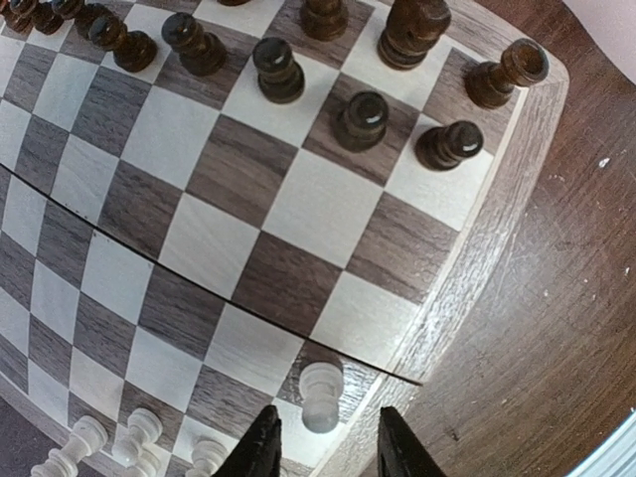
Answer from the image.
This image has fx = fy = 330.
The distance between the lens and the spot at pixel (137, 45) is 90 millimetres.
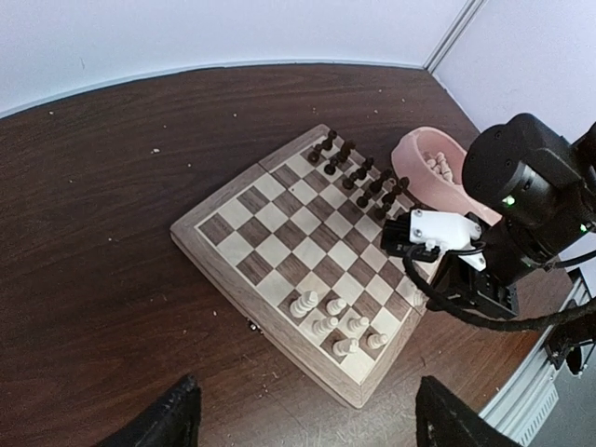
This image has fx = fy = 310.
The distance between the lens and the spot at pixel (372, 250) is 390 millimetres.
